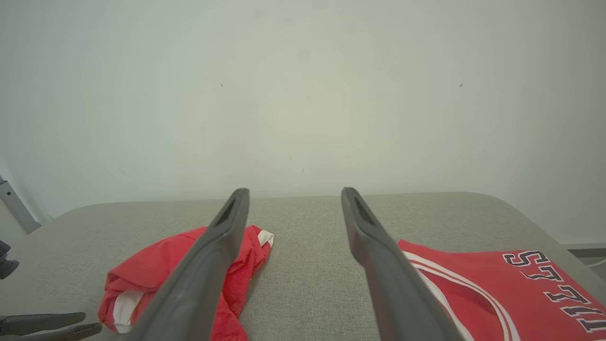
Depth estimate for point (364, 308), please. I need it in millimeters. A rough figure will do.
Looks like 262 mm.
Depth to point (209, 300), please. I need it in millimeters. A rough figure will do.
Estimated at 65 mm.
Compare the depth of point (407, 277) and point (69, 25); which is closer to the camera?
Point (407, 277) is closest.
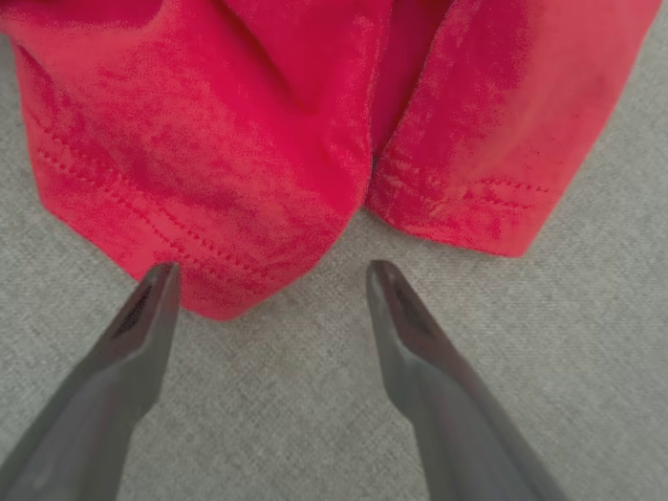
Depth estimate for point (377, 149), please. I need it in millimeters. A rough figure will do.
Looks like 117 mm.
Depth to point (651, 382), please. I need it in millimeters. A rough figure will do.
Estimated at 139 mm.
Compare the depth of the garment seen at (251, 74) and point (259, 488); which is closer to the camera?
The garment seen at (251, 74) is closest.
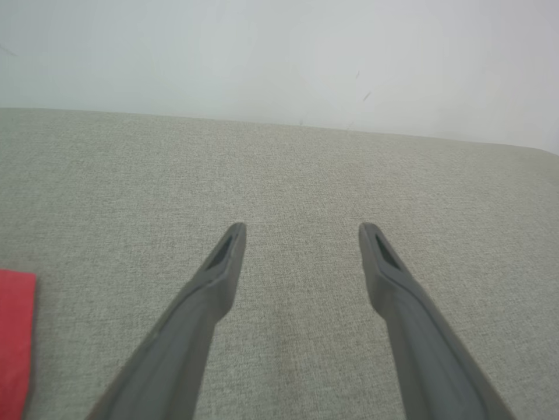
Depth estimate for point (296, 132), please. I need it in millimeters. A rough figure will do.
Looks like 351 mm.
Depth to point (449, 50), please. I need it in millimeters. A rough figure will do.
Estimated at 488 mm.
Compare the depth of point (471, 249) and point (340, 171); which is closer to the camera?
Point (471, 249) is closest.
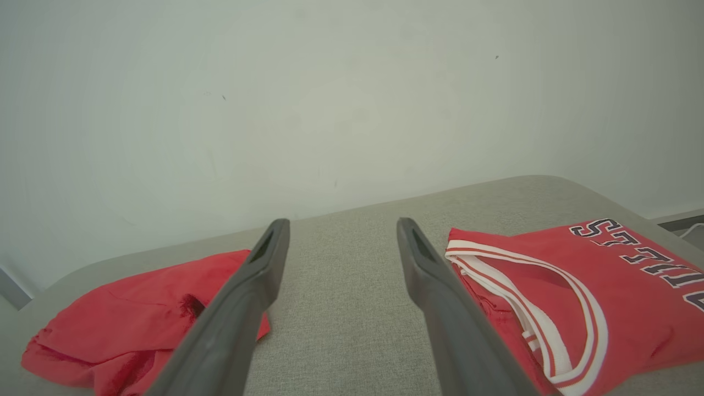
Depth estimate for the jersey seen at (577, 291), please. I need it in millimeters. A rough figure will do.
Looks like 222 mm.
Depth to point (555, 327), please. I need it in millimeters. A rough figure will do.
Estimated at 203 mm.
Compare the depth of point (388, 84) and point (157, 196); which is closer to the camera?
Point (388, 84) is closest.
